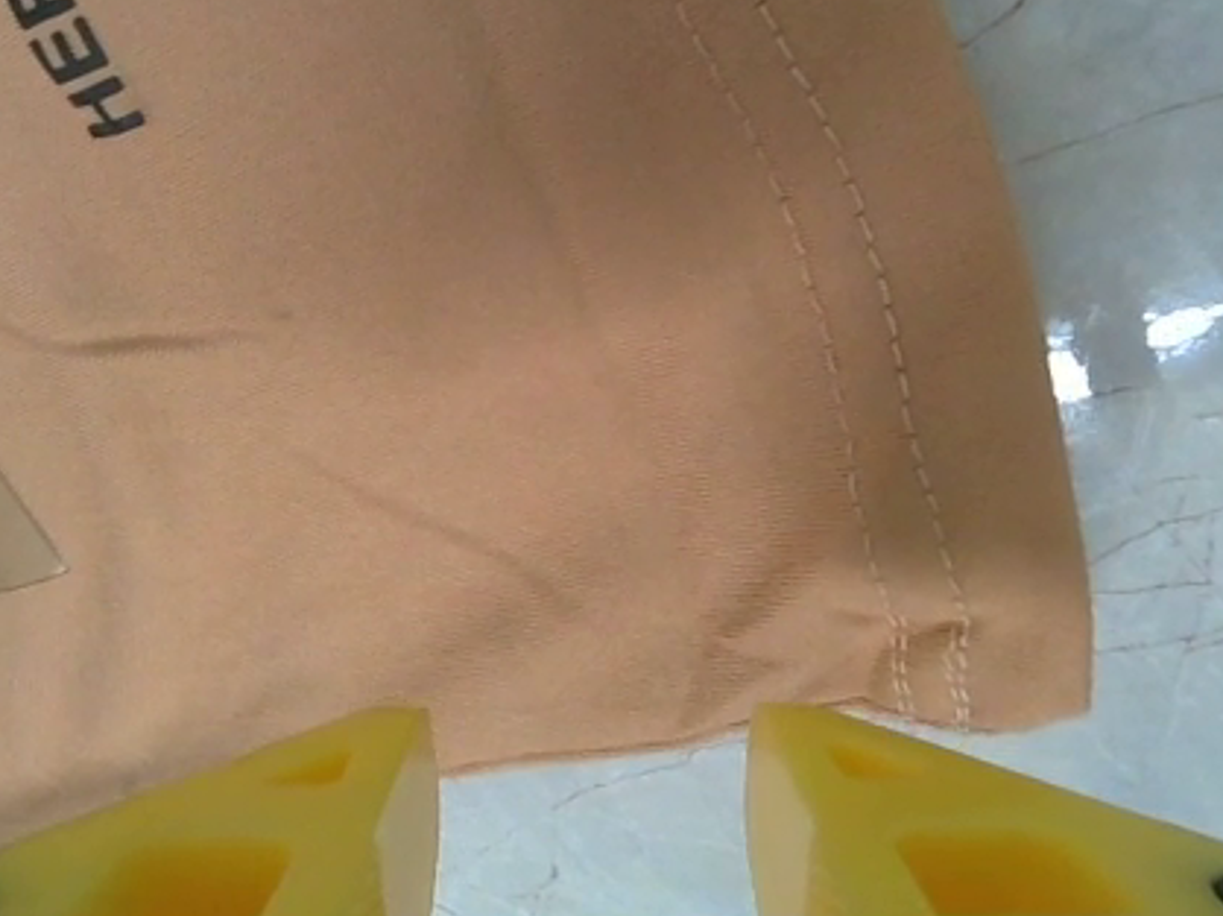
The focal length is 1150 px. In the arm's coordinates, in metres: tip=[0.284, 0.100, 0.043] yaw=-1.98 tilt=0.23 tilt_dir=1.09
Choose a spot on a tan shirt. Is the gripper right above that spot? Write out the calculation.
Tan shirt: pixel (378, 212)
Spot straight below the gripper: (647, 554)
Gap right in the image ≈ -0.027 m
Gap up in the image ≈ 0.035 m
Image right, in the arm's axes = (cos(yaw), sin(yaw)) = (cos(-1.98), sin(-1.98)) = (-0.398, -0.917)
Image up, in the arm's axes = (-sin(yaw), cos(yaw)) = (0.917, -0.398)
Move = gap right × image right + gap up × image up = -0.027 × (-0.398, -0.917) + 0.035 × (0.917, -0.398) = (0.043, 0.011) m
New position = tip + move = (0.284, 0.100) + (0.043, 0.011) = (0.327, 0.111) m
Length of the move = √(0.043² + 0.011²) = 0.044 m
Lined up (within 0.02 m)? 0.044 ≥ 0.02, so no
